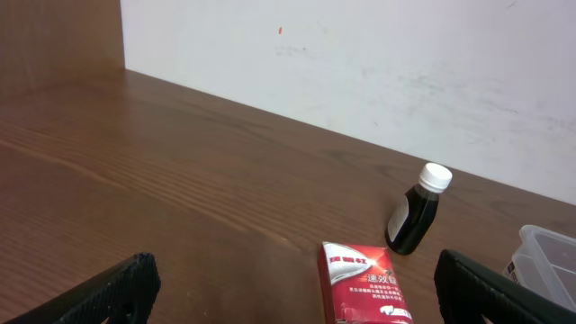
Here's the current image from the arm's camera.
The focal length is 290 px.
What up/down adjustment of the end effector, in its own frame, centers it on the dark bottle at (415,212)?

Down: 123 millimeters.

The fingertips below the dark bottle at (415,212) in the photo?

Yes.

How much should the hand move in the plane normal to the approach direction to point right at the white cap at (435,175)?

Right: 153 millimeters / down: 76 millimeters.

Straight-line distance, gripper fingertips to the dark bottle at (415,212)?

273 millimeters.

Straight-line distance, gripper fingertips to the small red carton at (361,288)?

187 millimeters.

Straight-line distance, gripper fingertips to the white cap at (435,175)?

263 millimeters.

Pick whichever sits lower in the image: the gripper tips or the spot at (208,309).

The spot at (208,309).

